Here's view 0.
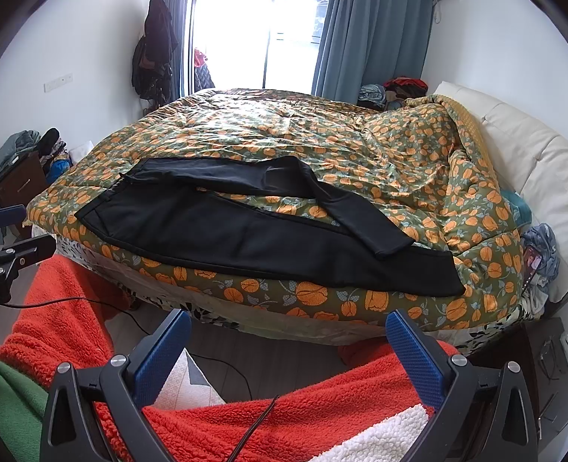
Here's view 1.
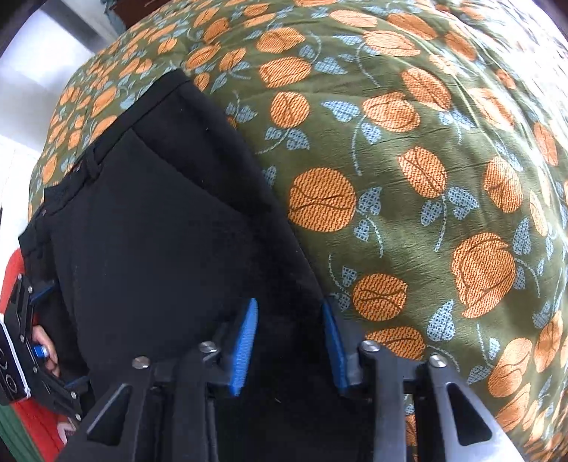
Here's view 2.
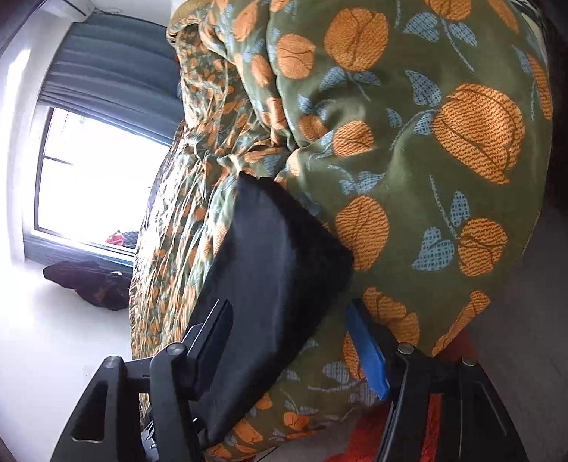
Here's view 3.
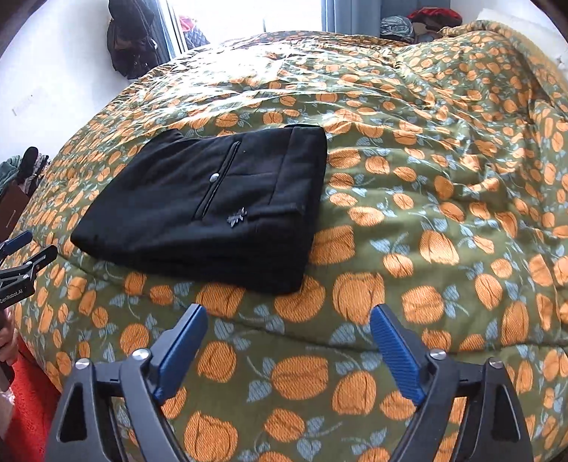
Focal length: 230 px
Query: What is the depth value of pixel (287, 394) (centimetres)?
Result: 14.4
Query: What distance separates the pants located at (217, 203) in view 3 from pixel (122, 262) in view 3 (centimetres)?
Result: 13.5
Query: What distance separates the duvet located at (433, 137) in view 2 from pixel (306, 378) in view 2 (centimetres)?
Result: 16.2
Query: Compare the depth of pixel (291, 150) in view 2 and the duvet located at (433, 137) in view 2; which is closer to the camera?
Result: duvet located at (433, 137) in view 2
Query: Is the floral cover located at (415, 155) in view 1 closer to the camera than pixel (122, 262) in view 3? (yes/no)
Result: Yes.
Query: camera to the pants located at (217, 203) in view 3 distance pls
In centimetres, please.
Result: 21.7
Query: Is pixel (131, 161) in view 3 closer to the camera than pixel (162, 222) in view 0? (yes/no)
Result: Yes.
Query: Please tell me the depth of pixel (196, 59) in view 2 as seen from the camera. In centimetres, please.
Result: 60.6
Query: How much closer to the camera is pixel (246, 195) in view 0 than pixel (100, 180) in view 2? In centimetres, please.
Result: 160.9
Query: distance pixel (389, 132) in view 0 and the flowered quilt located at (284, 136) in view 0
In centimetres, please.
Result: 57.7
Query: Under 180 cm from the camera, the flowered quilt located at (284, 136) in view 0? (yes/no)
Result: Yes.
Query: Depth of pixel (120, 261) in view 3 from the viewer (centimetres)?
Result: 21.5
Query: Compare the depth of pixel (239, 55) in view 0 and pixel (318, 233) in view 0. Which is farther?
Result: pixel (239, 55) in view 0
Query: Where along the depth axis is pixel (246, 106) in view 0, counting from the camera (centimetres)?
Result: 127.7
